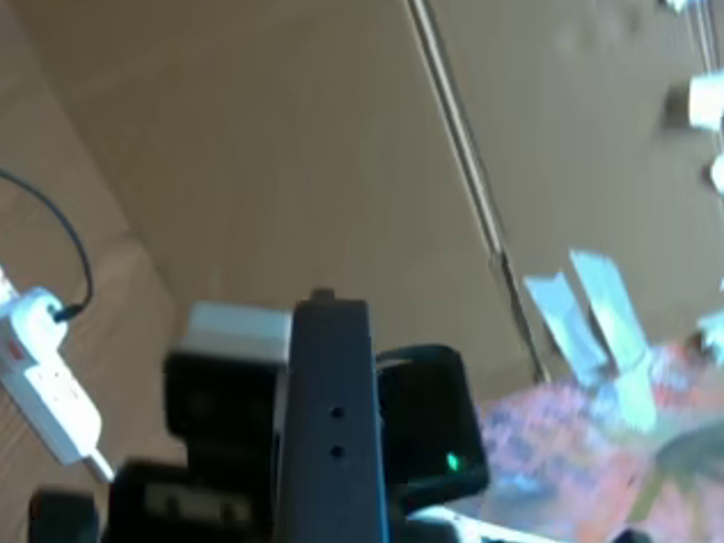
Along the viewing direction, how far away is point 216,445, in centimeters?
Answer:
The camera is 24.9 cm from point 216,445.
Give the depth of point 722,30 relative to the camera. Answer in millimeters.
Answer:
The camera is 906 mm from point 722,30.
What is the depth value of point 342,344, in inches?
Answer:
It's about 4.0 in away.
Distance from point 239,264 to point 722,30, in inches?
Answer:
My estimate is 25.9 in.
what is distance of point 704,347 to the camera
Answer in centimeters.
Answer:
Roughly 109.3 cm from the viewpoint.
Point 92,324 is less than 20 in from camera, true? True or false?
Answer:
False
